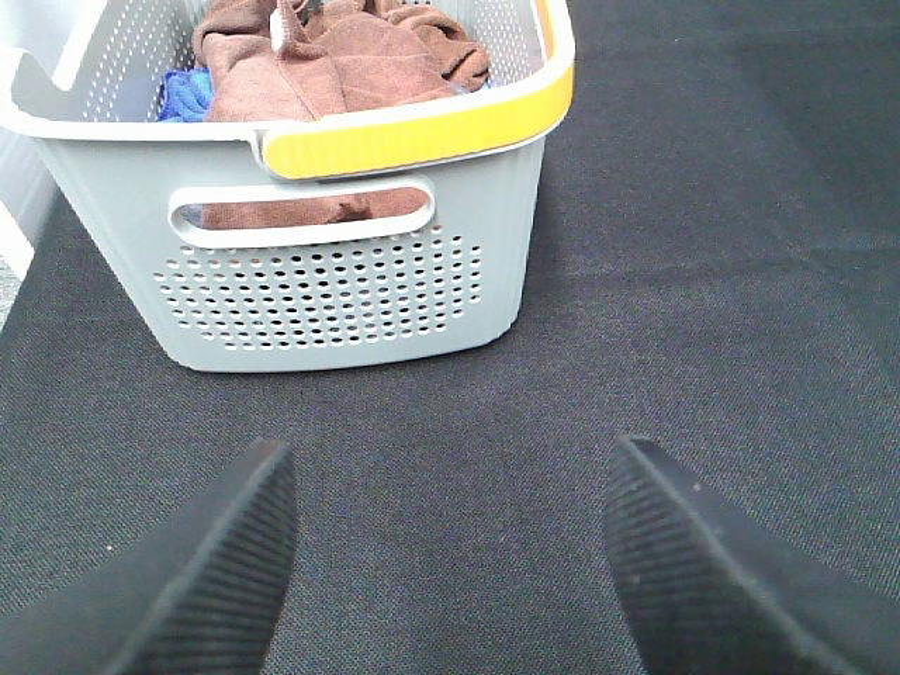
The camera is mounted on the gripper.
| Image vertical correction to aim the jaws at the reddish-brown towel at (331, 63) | Up |
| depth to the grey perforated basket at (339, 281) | 366 millimeters |
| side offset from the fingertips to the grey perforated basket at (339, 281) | Left 53 millimeters |
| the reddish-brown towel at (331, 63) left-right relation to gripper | Left |
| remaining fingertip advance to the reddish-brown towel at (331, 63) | 432 millimeters |
